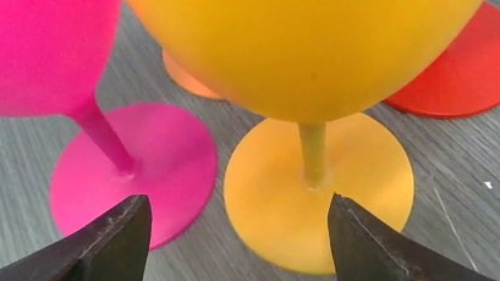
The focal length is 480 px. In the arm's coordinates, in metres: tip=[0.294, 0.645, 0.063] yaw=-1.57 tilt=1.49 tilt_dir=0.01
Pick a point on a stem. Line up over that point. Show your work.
Stem: at (87, 116)
Spot straight below the gripper: (254, 253)
Offset right in the picture ~ -0.050 m
Offset up in the picture ~ 0.031 m
Picture right, in the arm's axes = (cos(yaw), sin(yaw)) = (cos(-1.57), sin(-1.57)) = (0.001, -1.000)
Picture up, in the arm's axes = (-sin(yaw), cos(yaw)) = (1.000, 0.001)
Move = offset right * picture right + offset up * picture up = -0.050 * (0.001, -1.000) + 0.031 * (1.000, 0.001) = (0.031, 0.050) m
Target = tip + move = (0.294, 0.645) + (0.031, 0.050) = (0.325, 0.695) m
Length of the move = sqrt(0.031**2 + 0.050**2) = 0.059 m
Lined up before the move (within 0.02 m)? 0.059 >= 0.02, so no
